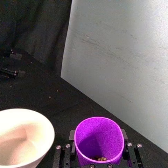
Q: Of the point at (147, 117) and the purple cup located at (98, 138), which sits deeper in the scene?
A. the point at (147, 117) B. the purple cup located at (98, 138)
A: A
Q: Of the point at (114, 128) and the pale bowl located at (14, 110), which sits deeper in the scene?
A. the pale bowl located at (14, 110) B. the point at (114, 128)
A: A
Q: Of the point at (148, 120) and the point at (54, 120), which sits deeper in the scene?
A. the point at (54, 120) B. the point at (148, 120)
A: B
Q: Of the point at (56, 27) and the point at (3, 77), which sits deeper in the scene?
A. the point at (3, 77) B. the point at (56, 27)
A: B
